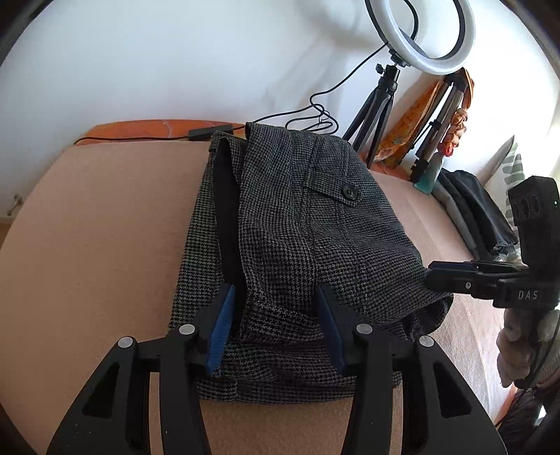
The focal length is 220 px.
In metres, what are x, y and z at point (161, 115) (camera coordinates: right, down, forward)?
(-0.211, -0.220, 0.313)

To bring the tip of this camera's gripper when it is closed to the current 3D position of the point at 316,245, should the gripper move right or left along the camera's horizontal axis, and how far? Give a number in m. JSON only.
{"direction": "right", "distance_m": 0.025}

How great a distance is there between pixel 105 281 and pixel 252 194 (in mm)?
135

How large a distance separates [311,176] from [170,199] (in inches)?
5.44

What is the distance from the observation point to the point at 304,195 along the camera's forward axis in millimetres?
175

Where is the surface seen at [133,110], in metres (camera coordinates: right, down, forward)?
(-0.265, -0.232, 0.285)

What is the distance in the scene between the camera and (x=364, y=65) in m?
0.281

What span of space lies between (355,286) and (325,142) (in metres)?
0.171

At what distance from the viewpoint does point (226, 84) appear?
0.298 m

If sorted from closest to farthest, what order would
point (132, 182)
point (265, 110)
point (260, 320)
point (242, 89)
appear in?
point (260, 320), point (132, 182), point (242, 89), point (265, 110)

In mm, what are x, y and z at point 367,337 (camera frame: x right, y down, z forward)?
(33, 37, 67)

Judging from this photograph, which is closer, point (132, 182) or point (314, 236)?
point (314, 236)

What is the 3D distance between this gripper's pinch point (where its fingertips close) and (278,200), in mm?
68

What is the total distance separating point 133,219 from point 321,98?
1.203 ft

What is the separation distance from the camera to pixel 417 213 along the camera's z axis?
32.7 centimetres

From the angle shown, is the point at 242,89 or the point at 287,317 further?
the point at 242,89

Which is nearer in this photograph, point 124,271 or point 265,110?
point 124,271

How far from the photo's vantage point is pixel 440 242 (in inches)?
11.62

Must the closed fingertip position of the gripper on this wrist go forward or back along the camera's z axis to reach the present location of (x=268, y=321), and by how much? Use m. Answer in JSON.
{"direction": "back", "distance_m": 0.026}

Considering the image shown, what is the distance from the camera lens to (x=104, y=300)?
0.385ft

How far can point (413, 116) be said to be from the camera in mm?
344

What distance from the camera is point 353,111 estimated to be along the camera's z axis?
36.2 cm

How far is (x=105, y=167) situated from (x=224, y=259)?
8.80 inches

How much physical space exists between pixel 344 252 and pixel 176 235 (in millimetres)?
135

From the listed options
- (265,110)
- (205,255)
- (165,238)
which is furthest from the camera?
(265,110)

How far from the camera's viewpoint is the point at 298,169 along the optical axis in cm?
18.8

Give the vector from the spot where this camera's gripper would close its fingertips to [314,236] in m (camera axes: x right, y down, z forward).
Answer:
(0.025, -0.034, 0.008)
